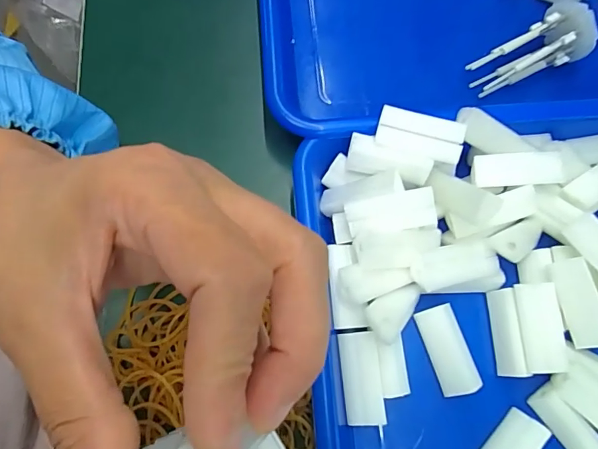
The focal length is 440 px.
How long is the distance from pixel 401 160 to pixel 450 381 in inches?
4.72

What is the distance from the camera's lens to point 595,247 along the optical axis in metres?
0.235

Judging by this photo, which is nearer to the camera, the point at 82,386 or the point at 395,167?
the point at 82,386

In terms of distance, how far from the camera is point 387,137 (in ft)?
0.779

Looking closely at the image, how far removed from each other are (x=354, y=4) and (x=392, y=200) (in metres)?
0.179

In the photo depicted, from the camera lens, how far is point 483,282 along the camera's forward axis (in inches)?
9.43

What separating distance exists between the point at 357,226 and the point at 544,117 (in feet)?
0.434

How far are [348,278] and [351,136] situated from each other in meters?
0.082

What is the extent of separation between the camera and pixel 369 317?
21.3cm

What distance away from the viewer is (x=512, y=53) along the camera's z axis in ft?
0.926

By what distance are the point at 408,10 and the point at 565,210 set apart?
0.182m

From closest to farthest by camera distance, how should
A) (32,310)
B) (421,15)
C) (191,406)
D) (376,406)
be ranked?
1. (191,406)
2. (32,310)
3. (376,406)
4. (421,15)

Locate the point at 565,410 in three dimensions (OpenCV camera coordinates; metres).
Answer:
(0.133, 0.093, 0.221)

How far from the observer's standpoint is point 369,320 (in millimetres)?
213

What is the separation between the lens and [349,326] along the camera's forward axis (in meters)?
0.233

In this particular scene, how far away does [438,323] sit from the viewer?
0.239 m

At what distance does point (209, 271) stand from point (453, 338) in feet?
0.593

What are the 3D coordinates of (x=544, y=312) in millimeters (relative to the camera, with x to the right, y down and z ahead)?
(127, 46, 229)

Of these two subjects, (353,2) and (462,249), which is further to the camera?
(353,2)

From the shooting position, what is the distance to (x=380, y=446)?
229 millimetres

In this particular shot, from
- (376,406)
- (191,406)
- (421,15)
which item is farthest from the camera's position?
(421,15)

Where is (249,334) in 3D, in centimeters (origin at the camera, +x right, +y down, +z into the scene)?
(-1.1, 2.5, 9.9)
